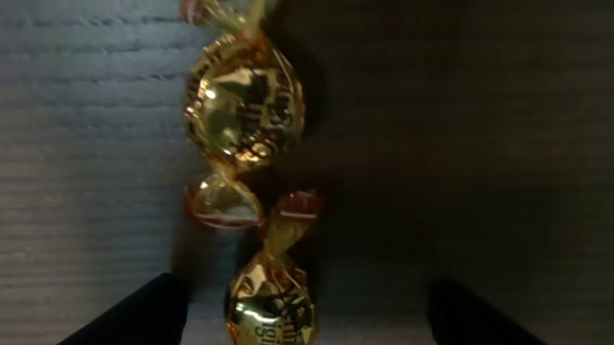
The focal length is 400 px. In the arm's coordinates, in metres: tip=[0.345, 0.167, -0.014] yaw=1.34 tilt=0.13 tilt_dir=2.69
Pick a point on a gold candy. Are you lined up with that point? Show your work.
Gold candy: at (274, 316)
Spot straight below the gripper: (313, 277)
Offset right in the image ~ -0.009 m
Offset up in the image ~ 0.002 m
Image right, in the arm's axes = (cos(yaw), sin(yaw)) = (cos(1.34), sin(1.34)) = (0.229, 0.973)
Image up, in the arm's axes = (-sin(yaw), cos(yaw)) = (-0.973, 0.229)
Move = offset right * image right + offset up * image up = -0.009 * (0.229, 0.973) + 0.002 * (-0.973, 0.229) = (-0.004, -0.008) m
New position = tip + move = (0.345, 0.167) + (-0.004, -0.008) = (0.341, 0.159) m
Distance to move = sqrt((-0.004)**2 + (-0.008)**2) = 0.009 m
Lined up (within 0.02 m)? 0.009 < 0.02, so yes
